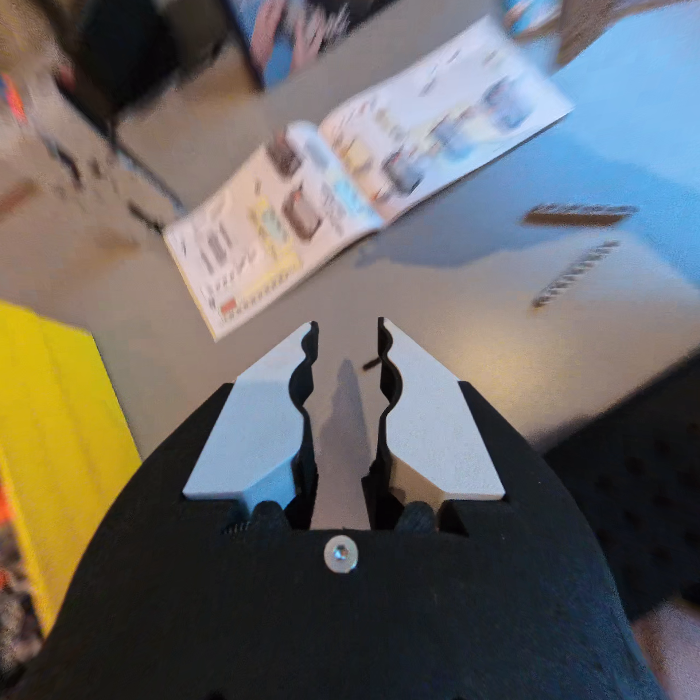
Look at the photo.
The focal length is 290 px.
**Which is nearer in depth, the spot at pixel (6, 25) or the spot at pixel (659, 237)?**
The spot at pixel (659, 237)

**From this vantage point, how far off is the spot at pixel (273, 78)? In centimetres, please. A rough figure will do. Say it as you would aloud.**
Twenty-nine centimetres

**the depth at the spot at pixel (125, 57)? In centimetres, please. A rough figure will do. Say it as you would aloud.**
Thirty-one centimetres

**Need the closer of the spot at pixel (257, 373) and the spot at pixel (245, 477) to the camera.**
The spot at pixel (245, 477)

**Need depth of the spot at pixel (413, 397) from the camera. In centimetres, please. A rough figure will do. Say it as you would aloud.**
Nine centimetres

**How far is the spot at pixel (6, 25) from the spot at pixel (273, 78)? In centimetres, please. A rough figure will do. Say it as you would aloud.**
Two hundred forty-nine centimetres

